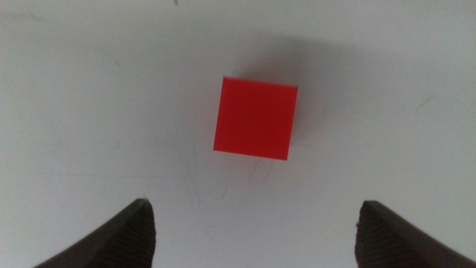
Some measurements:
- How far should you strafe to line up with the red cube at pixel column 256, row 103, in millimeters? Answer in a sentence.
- I'd say 6 mm to the right.
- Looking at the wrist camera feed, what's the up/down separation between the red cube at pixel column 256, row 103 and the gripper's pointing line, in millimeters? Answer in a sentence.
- Move 16 mm up.
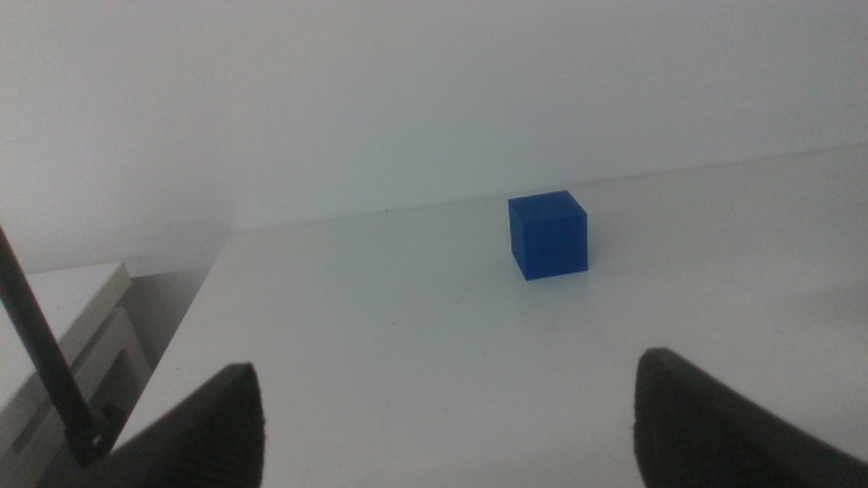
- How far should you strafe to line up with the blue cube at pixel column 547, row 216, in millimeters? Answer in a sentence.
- I'd say 84 mm to the right.
